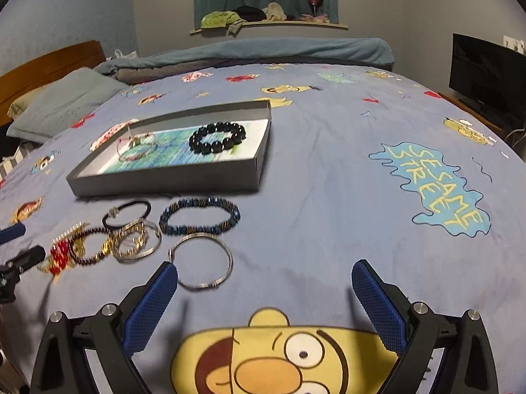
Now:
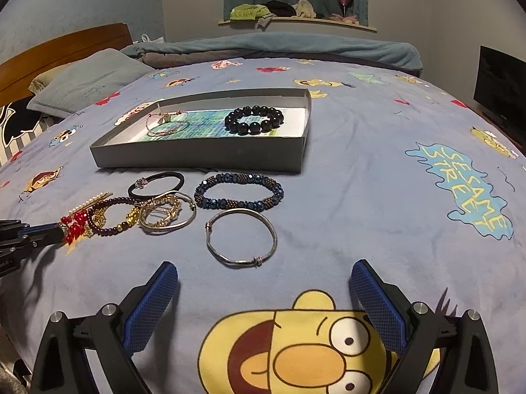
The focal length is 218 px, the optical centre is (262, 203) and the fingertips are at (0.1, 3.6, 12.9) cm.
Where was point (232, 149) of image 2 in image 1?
[192, 173]
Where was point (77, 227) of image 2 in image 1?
[61, 257]
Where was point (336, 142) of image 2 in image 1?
[297, 154]
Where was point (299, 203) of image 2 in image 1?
[255, 223]
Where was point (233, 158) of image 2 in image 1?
[194, 181]
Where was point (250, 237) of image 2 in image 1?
[208, 261]
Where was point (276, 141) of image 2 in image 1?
[231, 164]
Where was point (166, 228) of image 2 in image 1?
[135, 256]
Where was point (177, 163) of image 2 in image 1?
[145, 190]
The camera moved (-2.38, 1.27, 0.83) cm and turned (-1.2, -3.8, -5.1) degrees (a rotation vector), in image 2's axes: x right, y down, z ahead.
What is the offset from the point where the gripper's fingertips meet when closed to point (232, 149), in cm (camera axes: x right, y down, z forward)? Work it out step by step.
In image 1: (192, 173)
Lens distortion: too large to triangulate
Estimated depth ≈ 19.1 cm
Right of the camera ≈ -2.7 cm
Down from the camera ≈ -4.9 cm
Offset = (right, down, depth) − fingertips = (-2.7, -4.9, 19.1) − (0.1, 3.6, 12.9) = (-2.8, -8.5, 6.2) cm
Would the fingertips close on that exact spot? no
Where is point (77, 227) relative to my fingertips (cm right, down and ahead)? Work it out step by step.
In image 1: (61, 257)
Lens distortion: too large to triangulate
Estimated depth ≈ 16.0 cm
Right of the camera ≈ -18.7 cm
Down from the camera ≈ 2.4 cm
Offset = (right, down, depth) − fingertips = (-18.7, 2.4, 16.0) − (0.1, 3.6, 12.9) = (-18.8, -1.2, 3.1) cm
Would the fingertips close on that exact spot? no
